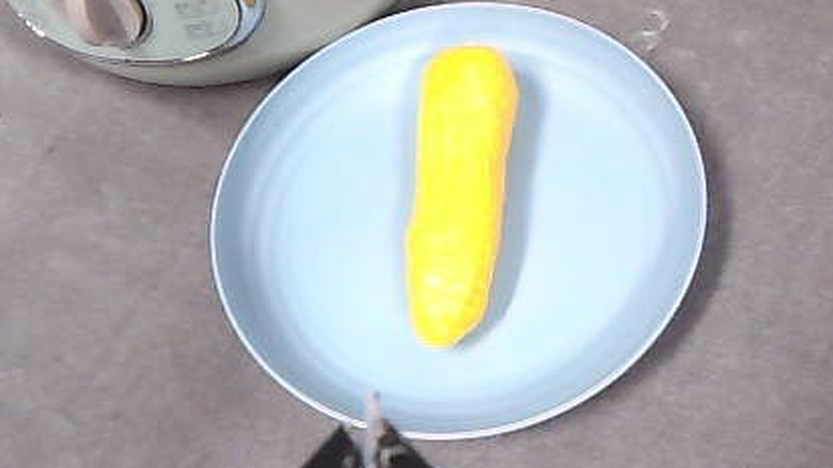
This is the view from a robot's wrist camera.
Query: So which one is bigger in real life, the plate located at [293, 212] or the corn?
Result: the plate
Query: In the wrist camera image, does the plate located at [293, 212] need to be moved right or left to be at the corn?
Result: right
